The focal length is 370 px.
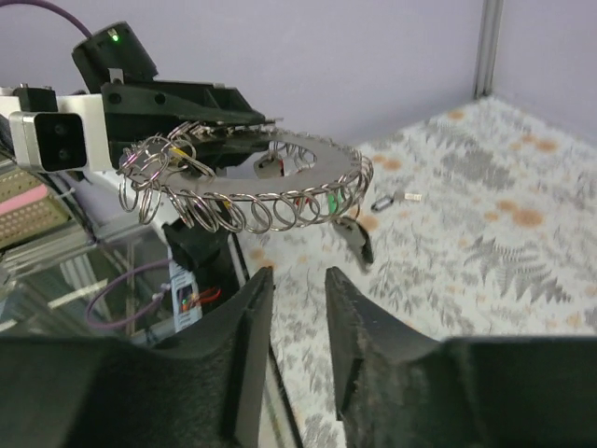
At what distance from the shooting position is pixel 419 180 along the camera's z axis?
723 mm

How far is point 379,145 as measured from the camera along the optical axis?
83.9 centimetres

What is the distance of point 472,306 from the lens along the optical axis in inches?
20.11

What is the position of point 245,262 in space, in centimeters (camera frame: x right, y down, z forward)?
(-10.1, 6.2, 66.3)

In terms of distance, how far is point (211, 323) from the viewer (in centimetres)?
8.8

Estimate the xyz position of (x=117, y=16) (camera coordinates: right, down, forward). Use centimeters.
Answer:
(-31.5, -36.1, 61.5)

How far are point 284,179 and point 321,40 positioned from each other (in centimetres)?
67.5

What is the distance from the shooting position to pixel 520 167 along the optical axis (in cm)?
69.2

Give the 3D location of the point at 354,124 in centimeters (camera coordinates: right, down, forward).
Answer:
(12.7, -25.3, 89.2)

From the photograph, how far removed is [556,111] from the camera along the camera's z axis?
77.4 centimetres

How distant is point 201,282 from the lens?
0.628 m

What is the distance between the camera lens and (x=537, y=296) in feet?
1.645

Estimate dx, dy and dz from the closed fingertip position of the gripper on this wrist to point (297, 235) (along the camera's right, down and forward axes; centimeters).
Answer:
(-0.8, -0.5, 53.5)

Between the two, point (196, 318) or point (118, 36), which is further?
point (196, 318)

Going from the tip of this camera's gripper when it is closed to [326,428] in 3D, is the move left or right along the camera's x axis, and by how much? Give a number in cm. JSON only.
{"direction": "right", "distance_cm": 3.1}

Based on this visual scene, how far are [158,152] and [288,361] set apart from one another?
39.0cm

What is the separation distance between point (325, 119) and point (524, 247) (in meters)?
0.505

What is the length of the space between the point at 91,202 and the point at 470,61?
95.0 centimetres

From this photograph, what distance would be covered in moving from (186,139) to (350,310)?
0.195 metres

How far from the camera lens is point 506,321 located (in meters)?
0.486

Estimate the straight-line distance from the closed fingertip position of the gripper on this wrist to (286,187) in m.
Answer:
0.044

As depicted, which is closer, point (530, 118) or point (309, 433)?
point (309, 433)

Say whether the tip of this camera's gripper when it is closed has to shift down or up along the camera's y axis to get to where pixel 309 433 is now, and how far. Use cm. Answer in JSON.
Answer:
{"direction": "down", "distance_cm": 23.0}

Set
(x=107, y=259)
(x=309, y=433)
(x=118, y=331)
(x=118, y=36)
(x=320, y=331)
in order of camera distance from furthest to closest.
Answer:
(x=107, y=259)
(x=118, y=331)
(x=320, y=331)
(x=309, y=433)
(x=118, y=36)

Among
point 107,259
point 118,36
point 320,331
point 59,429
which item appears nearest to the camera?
point 59,429

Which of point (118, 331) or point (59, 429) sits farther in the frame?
point (118, 331)

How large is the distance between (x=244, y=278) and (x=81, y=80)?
46.3cm
